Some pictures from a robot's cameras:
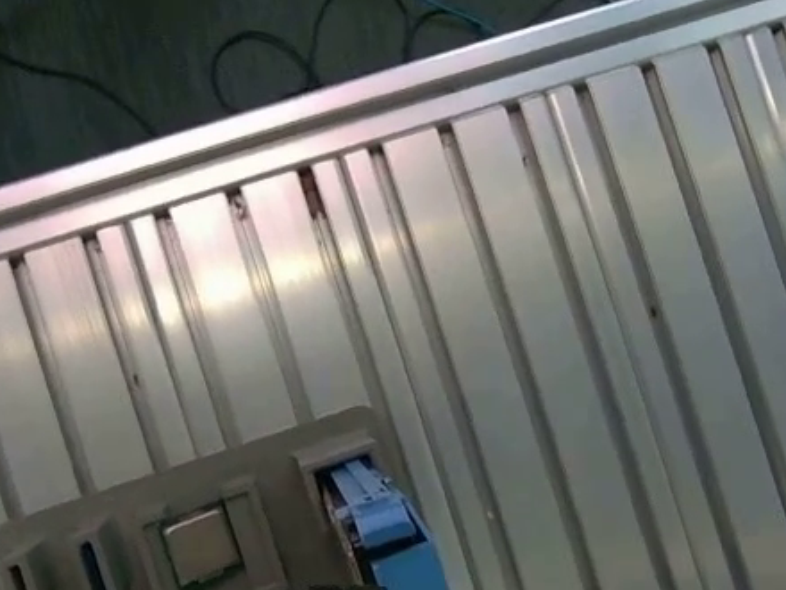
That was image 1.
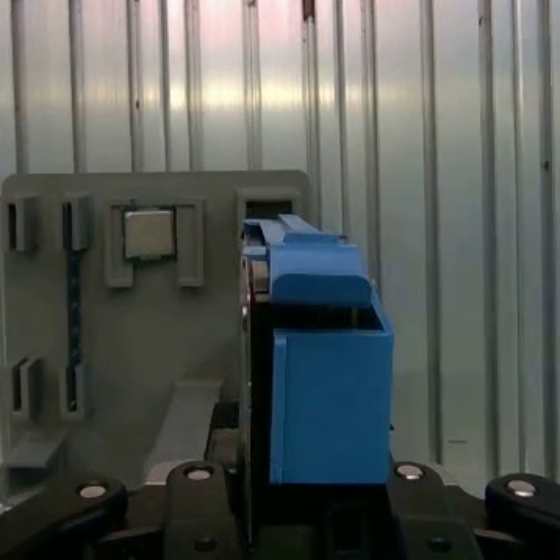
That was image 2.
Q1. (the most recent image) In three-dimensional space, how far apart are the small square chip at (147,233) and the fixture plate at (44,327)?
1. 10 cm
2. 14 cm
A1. 1

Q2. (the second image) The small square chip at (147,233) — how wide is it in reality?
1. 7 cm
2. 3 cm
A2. 2

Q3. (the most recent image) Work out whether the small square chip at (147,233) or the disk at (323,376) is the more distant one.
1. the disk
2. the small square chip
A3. 2

